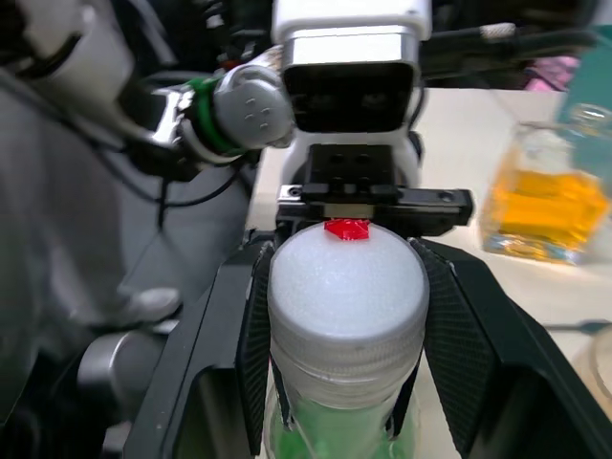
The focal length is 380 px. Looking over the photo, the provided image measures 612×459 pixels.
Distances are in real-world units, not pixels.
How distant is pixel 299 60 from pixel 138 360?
391mm

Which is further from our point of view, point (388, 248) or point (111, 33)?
point (111, 33)

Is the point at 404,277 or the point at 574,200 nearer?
the point at 404,277

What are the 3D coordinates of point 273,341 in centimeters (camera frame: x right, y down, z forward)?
(-0.7, 2.6, 8.7)

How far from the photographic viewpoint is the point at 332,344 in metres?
0.073

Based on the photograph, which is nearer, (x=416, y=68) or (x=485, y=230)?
(x=416, y=68)

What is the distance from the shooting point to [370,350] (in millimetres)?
74

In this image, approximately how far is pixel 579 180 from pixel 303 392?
31.3cm

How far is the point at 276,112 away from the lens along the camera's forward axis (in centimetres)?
25.2

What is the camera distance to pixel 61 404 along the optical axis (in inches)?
13.41

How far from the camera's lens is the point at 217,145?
11.31 inches

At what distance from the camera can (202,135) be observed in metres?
0.284

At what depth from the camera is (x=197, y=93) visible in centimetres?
27.4

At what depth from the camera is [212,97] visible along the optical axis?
265mm

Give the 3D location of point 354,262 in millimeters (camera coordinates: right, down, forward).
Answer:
(11, 8, 85)

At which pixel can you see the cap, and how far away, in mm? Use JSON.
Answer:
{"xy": [346, 292], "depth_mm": 80}

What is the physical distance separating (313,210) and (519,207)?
0.259 m
